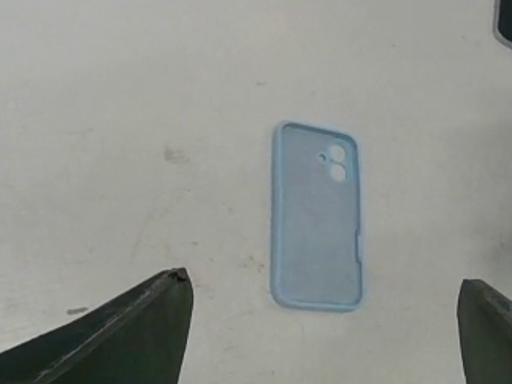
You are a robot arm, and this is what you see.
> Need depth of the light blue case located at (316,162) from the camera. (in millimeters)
514 millimeters
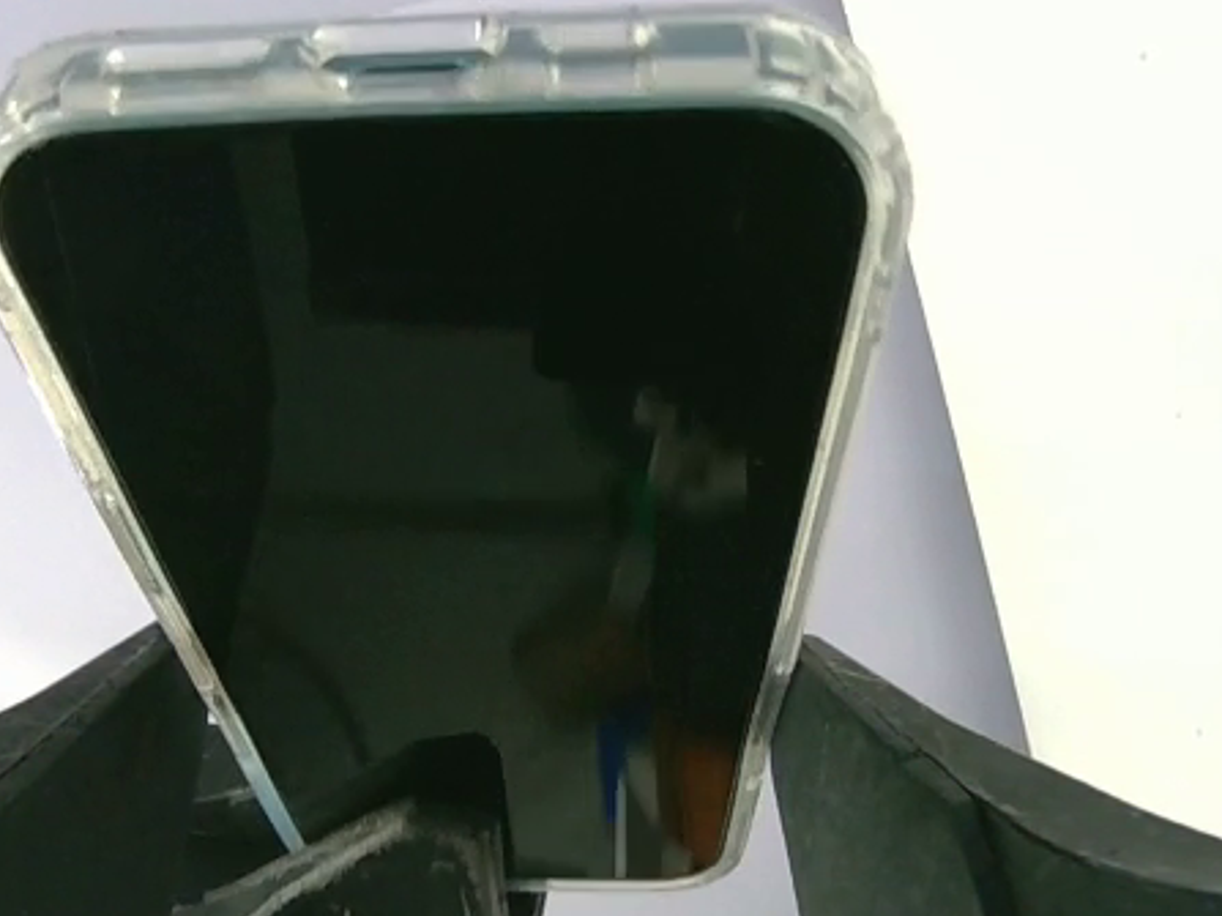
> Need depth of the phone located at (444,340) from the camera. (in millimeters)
93 millimeters
